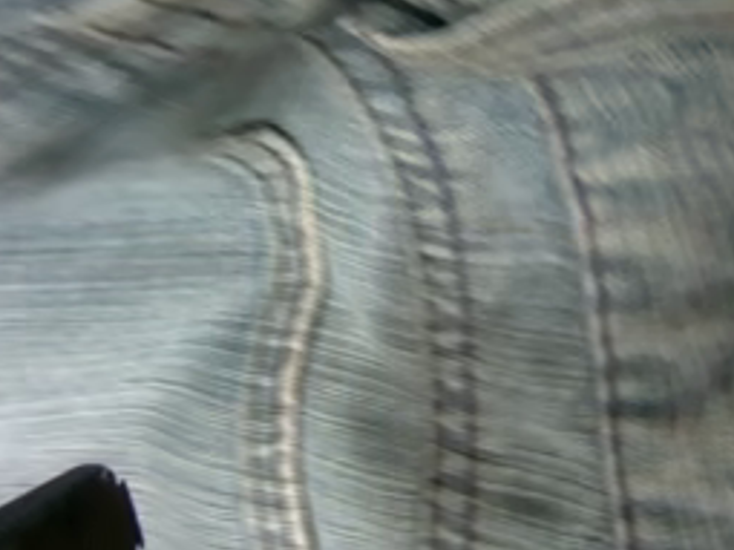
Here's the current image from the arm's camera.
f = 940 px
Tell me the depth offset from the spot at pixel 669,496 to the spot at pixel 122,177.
Roughly 2.4cm.
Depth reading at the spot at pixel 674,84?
I'd estimate 13.3cm.
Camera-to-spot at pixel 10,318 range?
The camera is 20.6cm from the spot at pixel 10,318.
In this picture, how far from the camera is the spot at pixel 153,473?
The spot at pixel 153,473 sits about 19.9cm away.
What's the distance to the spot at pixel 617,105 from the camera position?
That's 13.8cm.
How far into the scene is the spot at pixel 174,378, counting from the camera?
I'd estimate 19.0cm.
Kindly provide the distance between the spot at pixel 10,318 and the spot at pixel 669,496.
Somewhere around 13.3cm.
